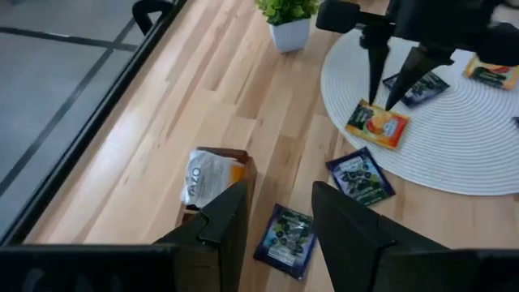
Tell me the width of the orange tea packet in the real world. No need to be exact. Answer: approximately 8 centimeters
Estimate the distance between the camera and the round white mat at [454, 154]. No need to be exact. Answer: approximately 36 centimeters
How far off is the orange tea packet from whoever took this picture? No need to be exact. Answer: approximately 39 centimeters
